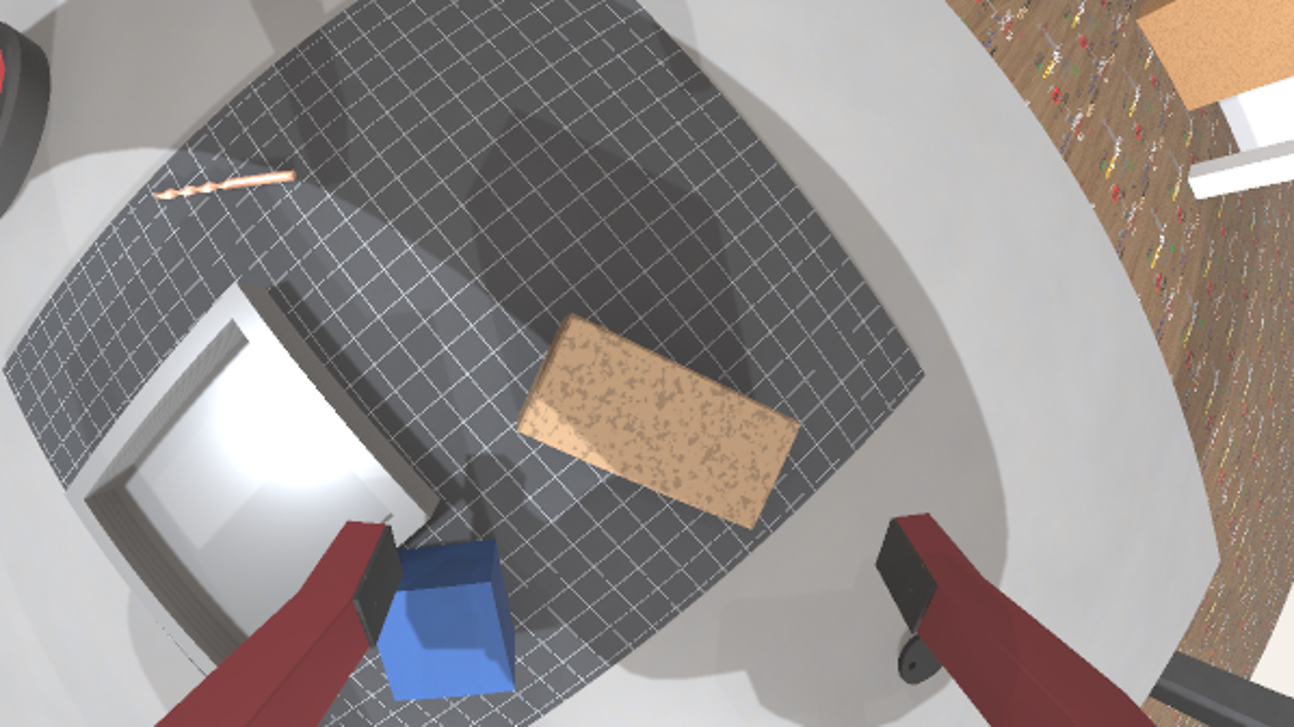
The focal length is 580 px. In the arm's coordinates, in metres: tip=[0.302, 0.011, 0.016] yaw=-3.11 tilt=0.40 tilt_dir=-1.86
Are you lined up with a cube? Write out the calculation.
Cube: pixel (449, 624)
Going straight down, the gripper lands at: (607, 491)
Error right in the picture ≈ -0.043 m
Error up in the picture ≈ -0.026 m
Picture right, in the arm's axes = (cos(yaw), sin(yaw)) = (cos(-3.11), sin(-3.11)) = (-1.000, -0.032)
Picture up, in the arm's axes = (-sin(yaw), cos(yaw)) = (0.032, -1.000)
Move = error right · picture right + error up · picture up = -0.043 · (-1.000, -0.032) + (-0.026) · (0.032, -1.000) = (0.042, 0.027) m
Goal = tip + move = (0.302, 0.011) + (0.042, 0.027) = (0.344, 0.038) m
Distance to move = √(0.042² + 0.027²) = 0.050 m
Lined up (within 0.02 m)? 0.050 ≥ 0.02, so no
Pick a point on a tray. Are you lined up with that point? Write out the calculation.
Tray: pixel (236, 477)
Going straight down, the gripper lands at: (607, 491)
Error right in the picture ≈ -0.111 m
Error up in the picture ≈ 0.003 m
Picture right, in the arm's axes = (cos(yaw), sin(yaw)) = (cos(-3.11), sin(-3.11)) = (-1.000, -0.032)
Picture up, in the arm's axes = (-sin(yaw), cos(yaw)) = (0.032, -1.000)
Move = error right · picture right + error up · picture up = -0.111 · (-1.000, -0.032) + 0.003 · (0.032, -1.000) = (0.111, 0.001) m
Goal = tip + move = (0.302, 0.011) + (0.111, 0.001) = (0.413, 0.012) m
Distance to move = √(0.111² + 0.001²) = 0.111 m
Lined up (within 0.02 m)? 0.111 ≥ 0.02, so no
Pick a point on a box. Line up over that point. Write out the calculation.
Box: pixel (656, 423)
Going straight down, the gripper lands at: (607, 491)
Error right in the picture ≈ 0.008 m
Error up in the picture ≈ 0.024 m
Picture right, in the arm's axes = (cos(yaw), sin(yaw)) = (cos(-3.11), sin(-3.11)) = (-1.000, -0.032)
Picture up, in the arm's axes = (-sin(yaw), cos(yaw)) = (0.032, -1.000)
Move = error right · picture right + error up · picture up = 0.008 · (-1.000, -0.032) + 0.024 · (0.032, -1.000) = (-0.007, -0.024) m
Goal = tip + move = (0.302, 0.011) + (-0.007, -0.024) = (0.295, -0.013) m
Distance to move = √((-0.007)² + (-0.024)²) = 0.025 m
Lined up to begin with (within 0.02 m)? 0.025 ≥ 0.02, so no
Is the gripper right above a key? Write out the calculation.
Key: pixel (916, 663)
Going straight down, the gripper lands at: (607, 491)
Error right in the picture ≈ 0.123 m
Error up in the picture ≈ -0.083 m
Picture right, in the arm's axes = (cos(yaw), sin(yaw)) = (cos(-3.11), sin(-3.11)) = (-1.000, -0.032)
Picture up, in the arm's axes = (-sin(yaw), cos(yaw)) = (0.032, -1.000)
Move = error right · picture right + error up · picture up = 0.123 · (-1.000, -0.032) + (-0.083) · (0.032, -1.000) = (-0.126, 0.079) m
Goal = tip + move = (0.302, 0.011) + (-0.126, 0.079) = (0.176, 0.090) m
Distance to move = √((-0.126)² + 0.079²) = 0.149 m
Lined up (within 0.02 m)? 0.149 ≥ 0.02, so no
